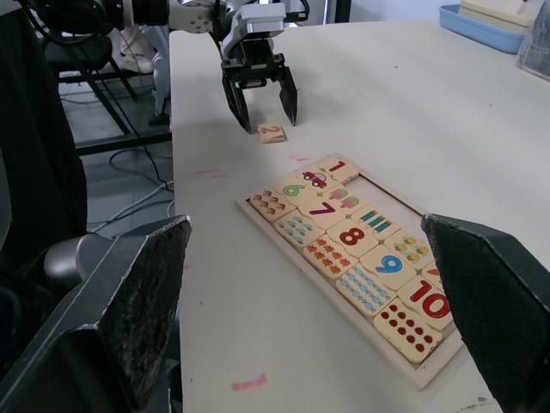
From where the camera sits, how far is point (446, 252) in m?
0.088

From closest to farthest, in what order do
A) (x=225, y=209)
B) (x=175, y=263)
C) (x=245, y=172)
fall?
1. (x=175, y=263)
2. (x=225, y=209)
3. (x=245, y=172)

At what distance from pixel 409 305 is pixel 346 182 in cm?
13.4

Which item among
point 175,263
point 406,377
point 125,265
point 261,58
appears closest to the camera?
point 125,265

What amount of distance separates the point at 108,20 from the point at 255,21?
17.9 cm

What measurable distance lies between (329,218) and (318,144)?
122 millimetres

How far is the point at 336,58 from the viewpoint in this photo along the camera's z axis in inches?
22.97

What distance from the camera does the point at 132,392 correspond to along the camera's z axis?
63mm

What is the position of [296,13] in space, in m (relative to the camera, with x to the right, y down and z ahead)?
(0.027, -0.214, 0.372)

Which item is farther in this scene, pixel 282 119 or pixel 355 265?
pixel 282 119

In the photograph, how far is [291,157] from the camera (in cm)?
35.6

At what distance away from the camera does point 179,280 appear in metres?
0.090

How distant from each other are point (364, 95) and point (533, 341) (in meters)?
0.456

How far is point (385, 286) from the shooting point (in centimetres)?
23.1

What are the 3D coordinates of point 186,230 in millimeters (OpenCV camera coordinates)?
(-26, 8, 100)

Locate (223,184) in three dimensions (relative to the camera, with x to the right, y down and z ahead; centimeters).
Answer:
(-4.7, -1.8, 32.1)

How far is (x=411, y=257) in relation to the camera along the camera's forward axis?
0.249 metres

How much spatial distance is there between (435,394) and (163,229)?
182mm

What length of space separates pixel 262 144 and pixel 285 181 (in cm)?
7.7

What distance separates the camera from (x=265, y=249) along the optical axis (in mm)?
259

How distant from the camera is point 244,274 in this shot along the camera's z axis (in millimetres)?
242

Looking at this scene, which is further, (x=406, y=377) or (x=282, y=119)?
(x=282, y=119)

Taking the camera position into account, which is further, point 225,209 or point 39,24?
point 39,24
